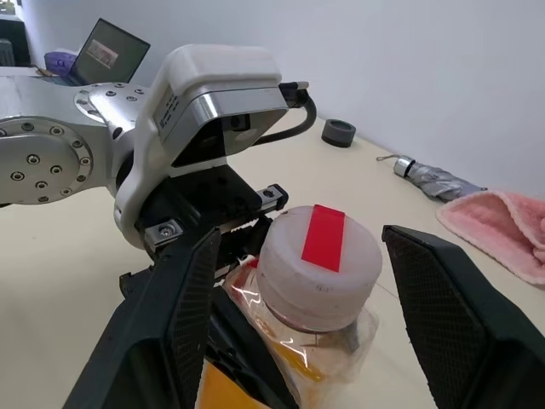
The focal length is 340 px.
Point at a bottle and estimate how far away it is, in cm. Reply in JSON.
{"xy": [303, 306], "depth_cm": 10.9}
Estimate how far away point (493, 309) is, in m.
0.062
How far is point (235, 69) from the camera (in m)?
0.126
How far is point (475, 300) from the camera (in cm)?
6.4
